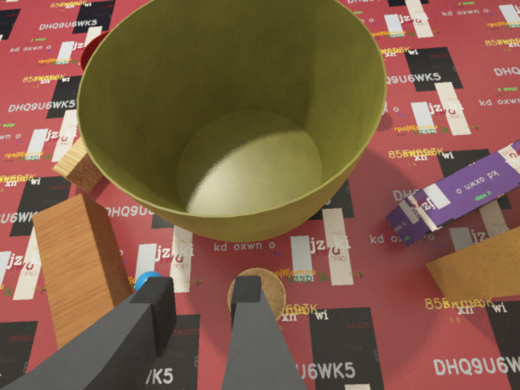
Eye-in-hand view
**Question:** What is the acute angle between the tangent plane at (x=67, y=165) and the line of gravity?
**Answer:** 90°

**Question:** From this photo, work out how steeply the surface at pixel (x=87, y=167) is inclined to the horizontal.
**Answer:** 90°

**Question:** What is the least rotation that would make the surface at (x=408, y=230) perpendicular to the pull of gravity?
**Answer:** 90°

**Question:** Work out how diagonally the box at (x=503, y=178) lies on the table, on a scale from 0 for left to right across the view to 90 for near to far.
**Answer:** 26°

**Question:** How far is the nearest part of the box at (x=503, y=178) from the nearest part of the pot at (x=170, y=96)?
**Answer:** 0.068 m

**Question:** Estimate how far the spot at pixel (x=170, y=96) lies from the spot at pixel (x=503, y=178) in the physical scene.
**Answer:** 0.382 m

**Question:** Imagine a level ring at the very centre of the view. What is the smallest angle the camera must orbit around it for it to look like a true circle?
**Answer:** 24°

